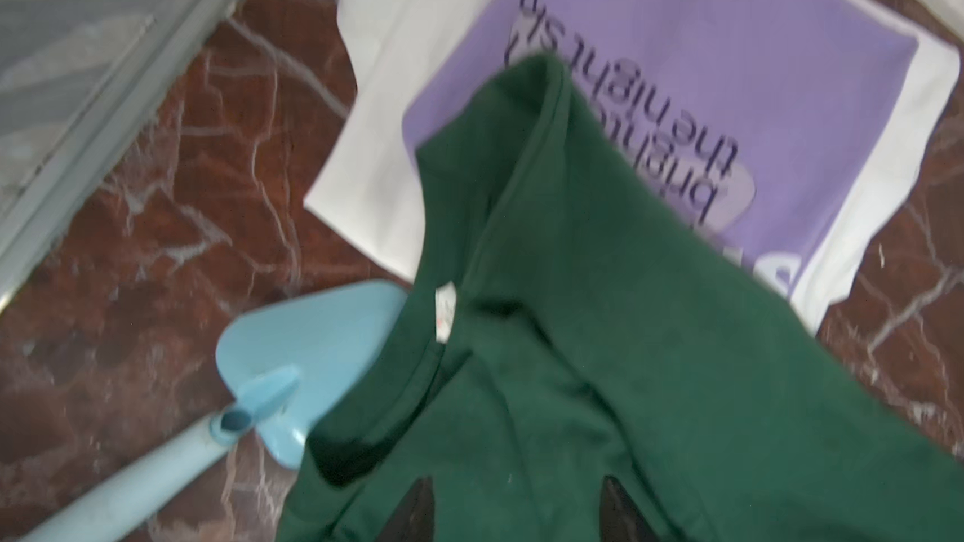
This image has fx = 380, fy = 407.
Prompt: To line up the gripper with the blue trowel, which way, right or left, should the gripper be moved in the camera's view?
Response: left

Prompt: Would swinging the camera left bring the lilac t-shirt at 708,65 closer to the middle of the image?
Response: no

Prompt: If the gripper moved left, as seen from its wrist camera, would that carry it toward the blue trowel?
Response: yes

